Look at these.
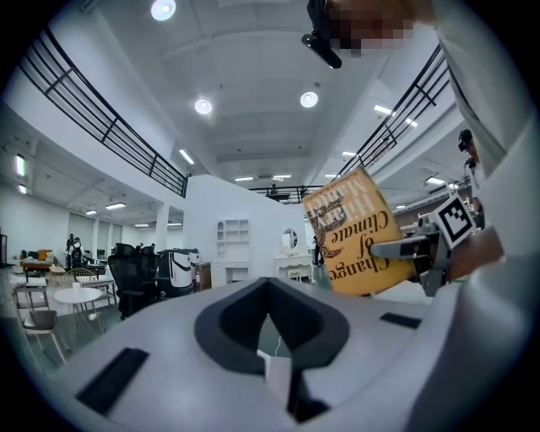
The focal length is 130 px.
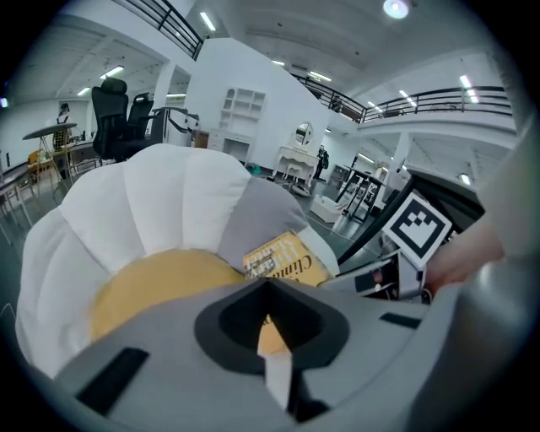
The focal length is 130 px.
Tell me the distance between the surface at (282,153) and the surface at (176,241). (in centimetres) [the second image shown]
Approximately 282cm
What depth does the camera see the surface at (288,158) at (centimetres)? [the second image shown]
Approximately 271cm
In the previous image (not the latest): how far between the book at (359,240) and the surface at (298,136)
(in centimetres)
Approximately 619cm
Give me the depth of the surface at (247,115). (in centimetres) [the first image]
Approximately 394cm
